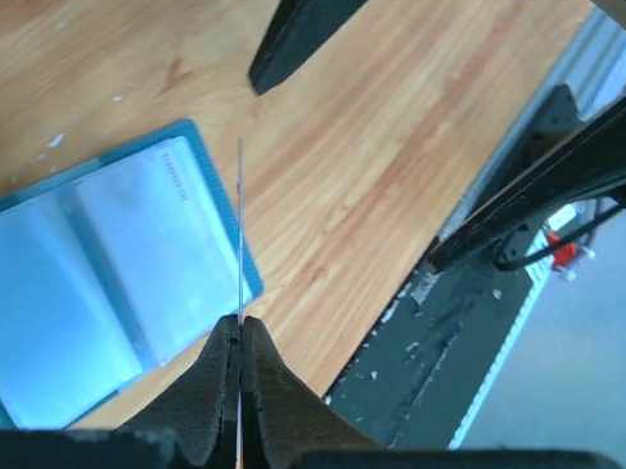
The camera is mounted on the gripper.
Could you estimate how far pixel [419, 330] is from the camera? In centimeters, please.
Somewhere near 40.7 centimeters.
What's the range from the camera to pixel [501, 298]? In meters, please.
0.476 meters.
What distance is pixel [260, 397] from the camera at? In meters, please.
Around 0.089 meters.
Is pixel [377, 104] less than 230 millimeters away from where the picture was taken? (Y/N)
N
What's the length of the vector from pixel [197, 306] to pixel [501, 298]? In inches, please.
11.4 inches or so.
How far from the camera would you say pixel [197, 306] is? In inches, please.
Close to 11.0 inches.
